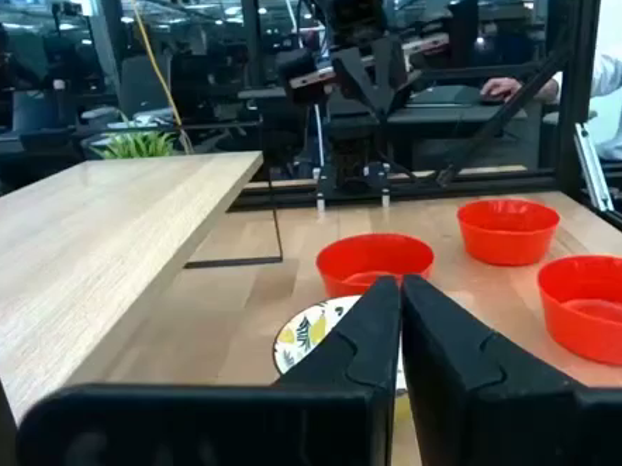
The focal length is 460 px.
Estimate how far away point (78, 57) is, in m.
3.07
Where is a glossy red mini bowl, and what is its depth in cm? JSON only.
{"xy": [508, 217], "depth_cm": 60.8}
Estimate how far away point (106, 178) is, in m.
0.42
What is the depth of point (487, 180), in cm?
79.1
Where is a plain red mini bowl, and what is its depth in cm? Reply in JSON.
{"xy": [621, 306], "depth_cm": 42.6}
